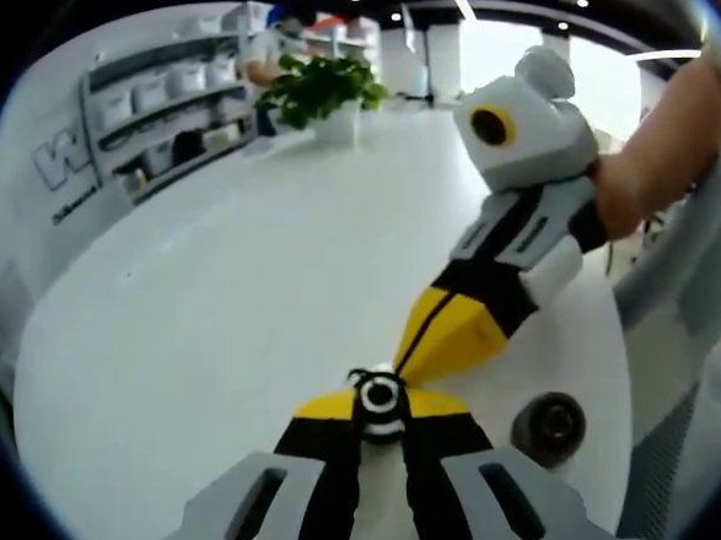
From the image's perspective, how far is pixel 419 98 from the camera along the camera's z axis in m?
1.626

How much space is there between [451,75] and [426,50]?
10.799ft

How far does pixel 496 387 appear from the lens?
0.127 m

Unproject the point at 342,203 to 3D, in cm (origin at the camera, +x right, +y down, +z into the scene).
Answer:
(-2.5, -9.1, 34.6)

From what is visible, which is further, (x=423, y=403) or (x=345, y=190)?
(x=345, y=190)

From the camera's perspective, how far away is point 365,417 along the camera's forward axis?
0.109m

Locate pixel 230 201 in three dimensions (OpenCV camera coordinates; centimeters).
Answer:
(-24.5, -12.7, 43.3)

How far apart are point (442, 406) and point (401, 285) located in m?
0.129

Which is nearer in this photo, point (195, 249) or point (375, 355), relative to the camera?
point (375, 355)

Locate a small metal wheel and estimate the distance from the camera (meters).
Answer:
(380, 395), 0.119 meters

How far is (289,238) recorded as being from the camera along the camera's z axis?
290 millimetres

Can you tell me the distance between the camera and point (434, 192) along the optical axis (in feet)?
1.127

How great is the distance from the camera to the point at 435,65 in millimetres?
3690

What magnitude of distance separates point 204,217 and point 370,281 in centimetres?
35.4

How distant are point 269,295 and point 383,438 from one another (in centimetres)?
15.5

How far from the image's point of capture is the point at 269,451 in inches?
4.50

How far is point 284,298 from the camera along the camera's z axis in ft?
0.695

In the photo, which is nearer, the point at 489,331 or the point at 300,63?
the point at 489,331
